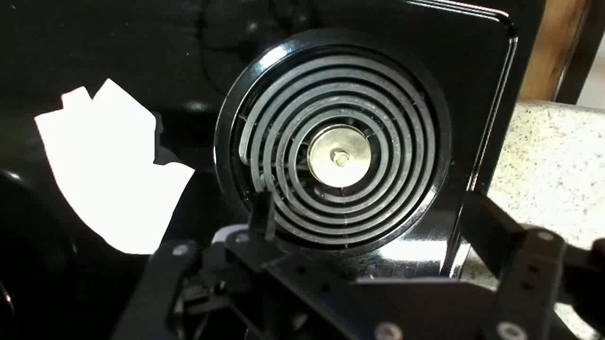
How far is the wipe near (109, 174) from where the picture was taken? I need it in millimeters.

328 mm

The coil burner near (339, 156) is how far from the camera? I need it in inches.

13.0 in

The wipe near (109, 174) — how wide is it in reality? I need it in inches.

4.1 in

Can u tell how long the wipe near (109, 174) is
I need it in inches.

6.0 in

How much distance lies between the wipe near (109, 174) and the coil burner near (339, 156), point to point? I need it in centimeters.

21.8 cm

